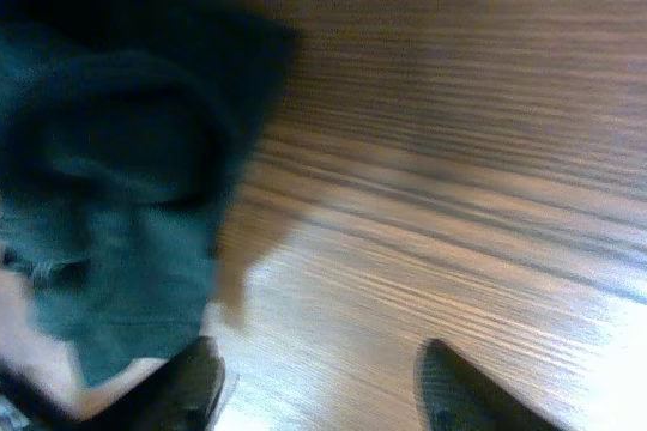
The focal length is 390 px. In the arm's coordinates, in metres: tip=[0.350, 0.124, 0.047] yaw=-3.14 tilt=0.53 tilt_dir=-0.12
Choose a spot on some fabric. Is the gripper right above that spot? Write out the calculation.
Fabric: at (131, 84)
Where the gripper would land: (398, 260)
Gap right in the picture ≈ -0.070 m
Gap up in the picture ≈ 0.061 m
Picture right, in the arm's axes = (cos(yaw), sin(yaw)) = (cos(-3.14), sin(-3.14)) = (-1.000, -0.002)
Picture up, in the arm's axes = (-sin(yaw), cos(yaw)) = (0.002, -1.000)
Move = gap right × picture right + gap up × picture up = -0.070 × (-1.000, -0.002) + 0.061 × (0.002, -1.000) = (0.070, -0.061) m
New position = tip + move = (0.350, 0.124) + (0.070, -0.061) = (0.420, 0.063) m
Distance to move = √(0.070² + (-0.061)²) = 0.093 m
Lined up (within 0.02 m)? 0.093 ≥ 0.02, so no
